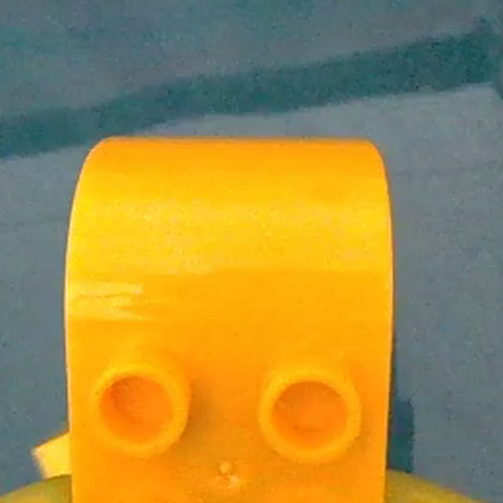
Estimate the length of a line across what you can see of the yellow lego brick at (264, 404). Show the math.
True span ≈ 3.1 cm
Edge pixels: (70, 404), (387, 404)
Span in the image = 387 - 70 = 317 px
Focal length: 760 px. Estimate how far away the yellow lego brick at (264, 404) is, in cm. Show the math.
Depth = focal length × true span / span in the image = 760 × 3.1 / 317 = 7.4 cm
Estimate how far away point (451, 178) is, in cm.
14.5
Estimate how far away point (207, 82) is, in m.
0.150
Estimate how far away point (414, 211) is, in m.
0.145
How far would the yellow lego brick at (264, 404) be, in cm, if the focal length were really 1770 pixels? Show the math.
Depth = focal length × true span / span in the image = 1770 × 3.1 / 317 = 17.3 cm
